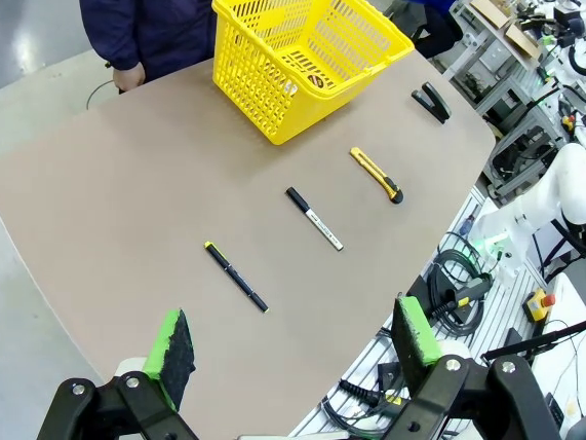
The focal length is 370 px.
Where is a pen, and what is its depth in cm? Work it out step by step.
Location: (235, 277)
Opposite edges: (205, 242), (265, 310)
Size in the image = sqrt((265 - 205)^2 + (310 - 242)^2) = 91 px
Physical size ≈ 13.2 cm
Depth = focal length * physical size / size in the image = 370 * 13.2 / 91 = 53.7 cm
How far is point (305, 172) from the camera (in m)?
0.67
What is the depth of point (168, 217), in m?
0.54
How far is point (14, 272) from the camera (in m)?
1.16
